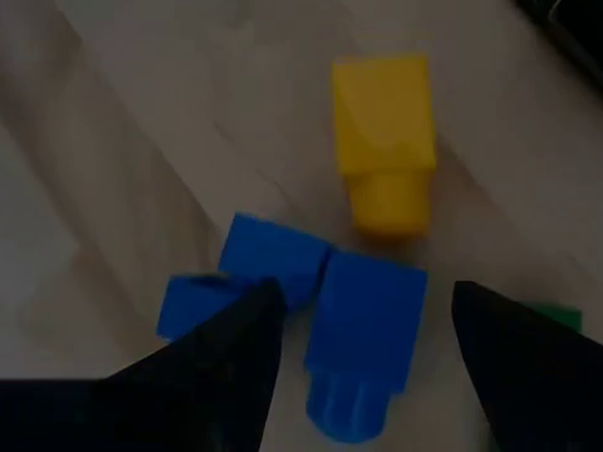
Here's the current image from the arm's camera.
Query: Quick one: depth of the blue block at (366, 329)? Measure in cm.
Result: I'd estimate 12 cm.
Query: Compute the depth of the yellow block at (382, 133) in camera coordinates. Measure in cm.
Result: Close to 12 cm.
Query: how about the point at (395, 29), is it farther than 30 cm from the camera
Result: no
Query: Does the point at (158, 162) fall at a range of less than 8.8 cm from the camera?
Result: no
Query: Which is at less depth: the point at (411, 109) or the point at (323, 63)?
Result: That's the point at (411, 109).
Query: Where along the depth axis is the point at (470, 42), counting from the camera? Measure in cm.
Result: Around 15 cm.
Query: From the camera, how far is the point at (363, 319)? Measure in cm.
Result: 12 cm or so.
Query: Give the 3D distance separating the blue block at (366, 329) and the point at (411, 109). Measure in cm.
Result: approx 7 cm
